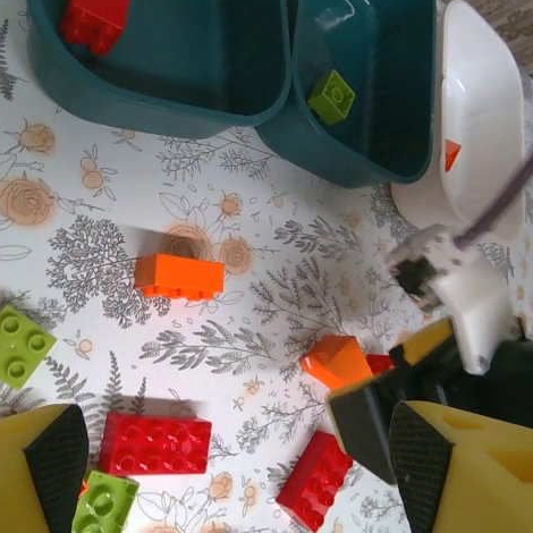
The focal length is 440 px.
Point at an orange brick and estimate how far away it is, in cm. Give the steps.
Pixel: (335, 362)
Endpoints: (309, 374), (361, 350)
Size in pixels = √((361 - 309)² + (374 - 350)²) = 57 px
Real size ≈ 4.5 cm
Depth = focal length · real size / size in pixels = 440 · 4.5 / 57 = 34.7 cm
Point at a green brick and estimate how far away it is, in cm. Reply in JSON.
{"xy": [13, 346], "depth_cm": 22.2}
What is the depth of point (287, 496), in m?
0.321
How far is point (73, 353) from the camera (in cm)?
25.7
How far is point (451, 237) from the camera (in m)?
0.245
